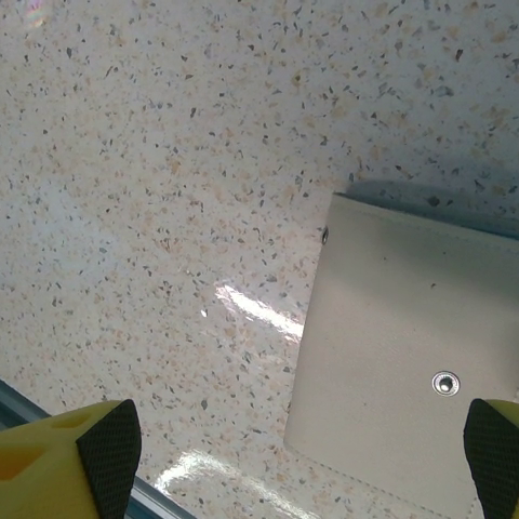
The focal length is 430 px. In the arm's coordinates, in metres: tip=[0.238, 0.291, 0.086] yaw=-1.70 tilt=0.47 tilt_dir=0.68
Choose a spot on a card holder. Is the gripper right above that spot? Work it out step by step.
Card holder: at (424, 369)
Spot straight below the gripper: (361, 338)
Error right in the picture ≈ 0.021 m
Error up in the picture ≈ -0.008 m
Picture right, in the arm's axes = (cos(yaw), sin(yaw)) = (cos(-1.70), sin(-1.70)) = (-0.129, -0.992)
Picture up, in the arm's axes = (-sin(yaw), cos(yaw)) = (0.992, -0.129)
Move = error right × picture right + error up × picture up = 0.021 × (-0.129, -0.992) + (-0.008) × (0.992, -0.129) = (-0.011, -0.020) m
Goal = tip + move = (0.238, 0.291) + (-0.011, -0.020) = (0.227, 0.271) m
Length of the move = √((-0.011)² + (-0.020)²) = 0.023 m
Lined up (within 0.02 m)? 0.023 ≥ 0.02, so no
